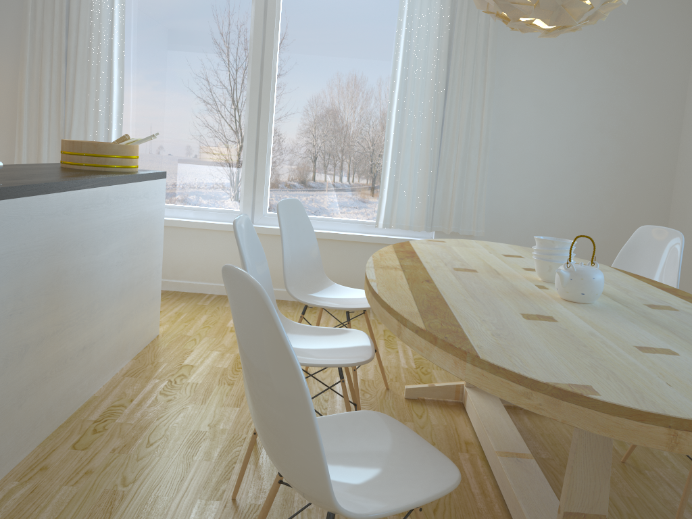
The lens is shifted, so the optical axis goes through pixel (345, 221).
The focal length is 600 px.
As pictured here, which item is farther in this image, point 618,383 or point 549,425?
point 549,425

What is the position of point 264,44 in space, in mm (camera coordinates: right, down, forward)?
(-600, -1302, 4406)

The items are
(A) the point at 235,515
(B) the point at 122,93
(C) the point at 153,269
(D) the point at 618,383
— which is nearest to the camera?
(D) the point at 618,383

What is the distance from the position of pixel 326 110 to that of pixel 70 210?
247 cm

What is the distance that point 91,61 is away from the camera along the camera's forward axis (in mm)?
4230

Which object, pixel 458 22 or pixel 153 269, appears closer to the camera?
pixel 153 269

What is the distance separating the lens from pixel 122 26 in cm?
428

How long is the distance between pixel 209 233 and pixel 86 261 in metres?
2.03

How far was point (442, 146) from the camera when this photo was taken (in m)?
4.27

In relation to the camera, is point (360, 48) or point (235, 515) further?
point (360, 48)

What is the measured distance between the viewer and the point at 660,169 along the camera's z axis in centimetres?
435

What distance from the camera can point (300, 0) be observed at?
434 cm

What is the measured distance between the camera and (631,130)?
4320 mm

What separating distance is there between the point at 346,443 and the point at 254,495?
0.72m

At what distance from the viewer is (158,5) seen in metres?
4.36

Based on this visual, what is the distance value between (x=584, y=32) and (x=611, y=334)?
3314 mm

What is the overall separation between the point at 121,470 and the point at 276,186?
2.71 metres

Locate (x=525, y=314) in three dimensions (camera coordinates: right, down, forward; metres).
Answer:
(0.50, 0.26, 1.68)

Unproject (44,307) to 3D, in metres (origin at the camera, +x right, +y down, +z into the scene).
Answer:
(-1.07, 0.31, 2.13)

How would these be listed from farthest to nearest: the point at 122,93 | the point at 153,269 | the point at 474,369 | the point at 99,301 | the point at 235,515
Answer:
1. the point at 122,93
2. the point at 153,269
3. the point at 99,301
4. the point at 235,515
5. the point at 474,369

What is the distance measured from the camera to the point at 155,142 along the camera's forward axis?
448 centimetres

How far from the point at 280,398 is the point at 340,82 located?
3579 mm

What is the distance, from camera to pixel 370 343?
212cm
